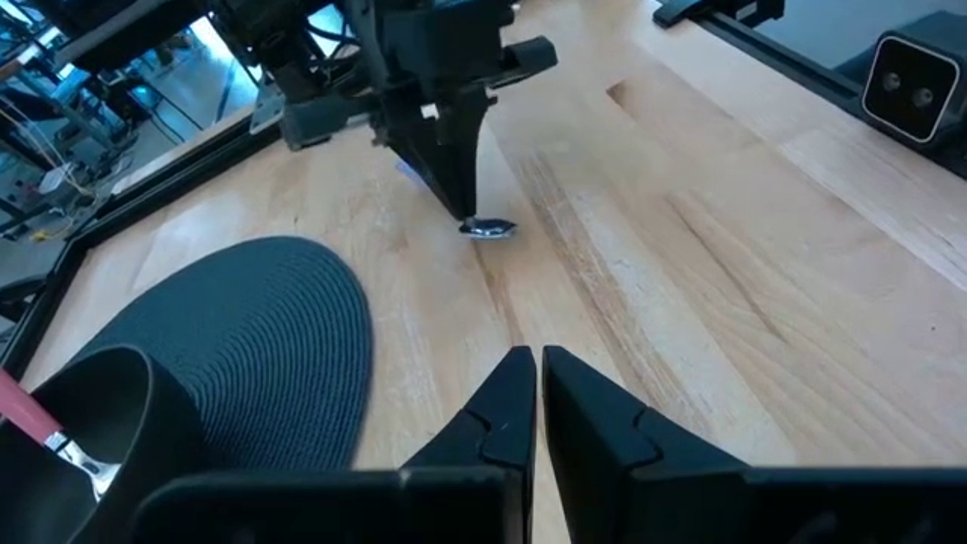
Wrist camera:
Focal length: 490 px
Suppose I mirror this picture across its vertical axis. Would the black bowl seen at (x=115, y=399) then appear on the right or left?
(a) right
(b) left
(a)
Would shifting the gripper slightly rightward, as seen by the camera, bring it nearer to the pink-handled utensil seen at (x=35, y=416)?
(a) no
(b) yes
(a)
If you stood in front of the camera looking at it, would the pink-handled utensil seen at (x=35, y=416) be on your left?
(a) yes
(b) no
(b)
